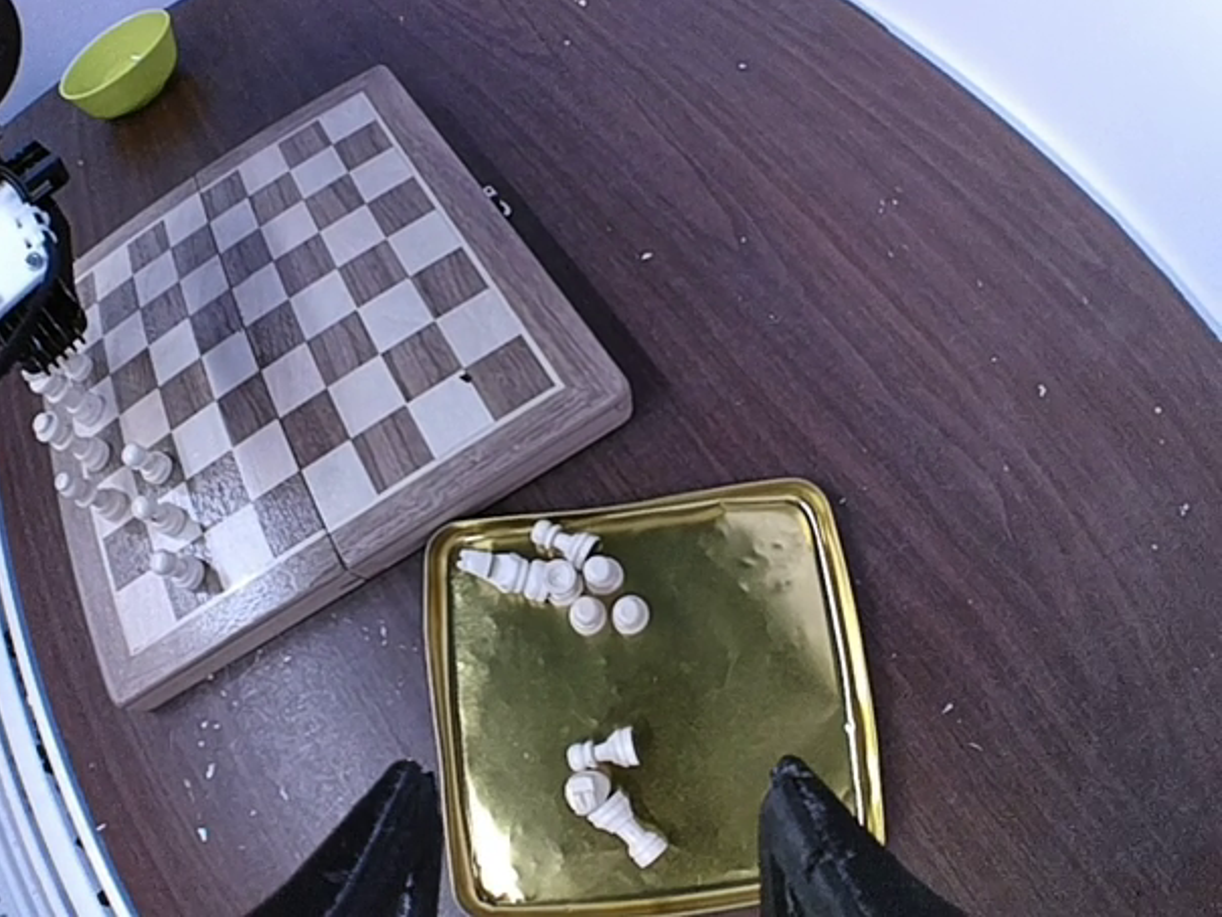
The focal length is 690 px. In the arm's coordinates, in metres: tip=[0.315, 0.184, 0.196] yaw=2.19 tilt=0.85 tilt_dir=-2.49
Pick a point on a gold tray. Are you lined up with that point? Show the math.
Gold tray: pixel (743, 675)
Spot straight below the gripper: (613, 750)
Offset right in the picture ≈ 0.054 m
Offset up in the picture ≈ 0.030 m
Picture right, in the arm's axes = (cos(yaw), sin(yaw)) = (cos(2.19), sin(2.19)) = (-0.580, 0.814)
Picture up, in the arm's axes = (-sin(yaw), cos(yaw)) = (-0.814, -0.580)
Move = offset right · picture right + offset up · picture up = 0.054 · (-0.580, 0.814) + 0.030 · (-0.814, -0.580) = (-0.056, 0.027) m
Goal = tip + move = (0.315, 0.184) + (-0.056, 0.027) = (0.259, 0.211) m
Length of the move = √((-0.056)² + 0.027²) = 0.062 m
Lined up (within 0.02 m)? 0.062 ≥ 0.02, so no
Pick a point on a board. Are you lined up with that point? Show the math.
Board: pixel (353, 359)
Spot straight below the gripper: (613, 750)
Offset right in the picture ≈ -0.117 m
Offset up in the picture ≈ 0.170 m
Picture right, in the arm's axes = (cos(yaw), sin(yaw)) = (cos(2.19), sin(2.19)) = (-0.580, 0.814)
Picture up, in the arm's axes = (-sin(yaw), cos(yaw)) = (-0.814, -0.580)
Move = offset right · picture right + offset up · picture up = -0.117 · (-0.580, 0.814) + 0.170 · (-0.814, -0.580) = (-0.071, -0.194) m
Goal = tip + move = (0.315, 0.184) + (-0.071, -0.194) = (0.244, -0.010) m
Length of the move = √((-0.071)² + (-0.194)²) = 0.207 m
Lined up (within 0.02 m)? 0.207 ≥ 0.02, so no
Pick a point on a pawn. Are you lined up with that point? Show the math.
Pawn: pixel (185, 571)
Spot straight below the gripper: (613, 750)
Offset right in the picture ≈ -0.187 m
Offset up in the picture ≈ 0.066 m
Picture right, in the arm's axes = (cos(yaw), sin(yaw)) = (cos(2.19), sin(2.19)) = (-0.580, 0.814)
Picture up, in the arm's axes = (-sin(yaw), cos(yaw)) = (-0.814, -0.580)
Move = offset right · picture right + offset up · picture up = -0.187 · (-0.580, 0.814) + 0.066 · (-0.814, -0.580) = (0.055, -0.190) m
Goal = tip + move = (0.315, 0.184) + (0.055, -0.190) = (0.370, -0.006) m
Length of the move = √(0.055² + (-0.190)²) = 0.198 m
Lined up (within 0.02 m)? 0.198 ≥ 0.02, so no
